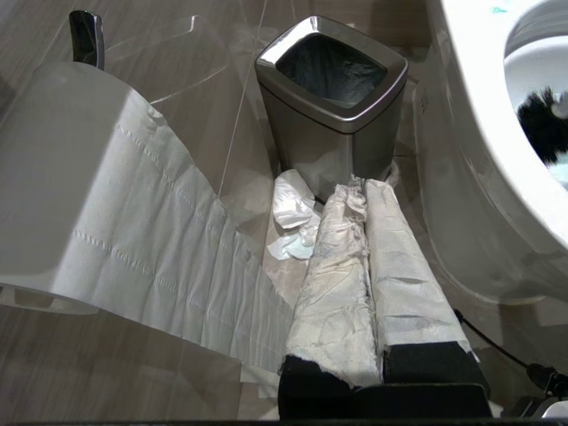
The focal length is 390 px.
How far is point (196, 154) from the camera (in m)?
0.470
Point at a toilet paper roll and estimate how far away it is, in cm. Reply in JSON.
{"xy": [31, 177], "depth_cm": 15.2}
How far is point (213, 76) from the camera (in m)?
0.516
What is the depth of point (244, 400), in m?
0.649
